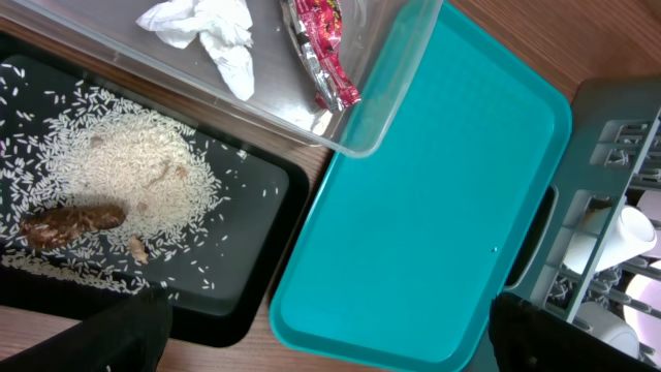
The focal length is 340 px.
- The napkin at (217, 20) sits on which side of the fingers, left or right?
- Left for the napkin.
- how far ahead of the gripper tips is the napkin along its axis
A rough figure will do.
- Approximately 21 cm.
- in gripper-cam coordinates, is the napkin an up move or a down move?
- Go up.
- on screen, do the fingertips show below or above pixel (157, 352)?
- In the picture, the fingertips are above pixel (157, 352).
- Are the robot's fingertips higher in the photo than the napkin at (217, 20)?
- No.
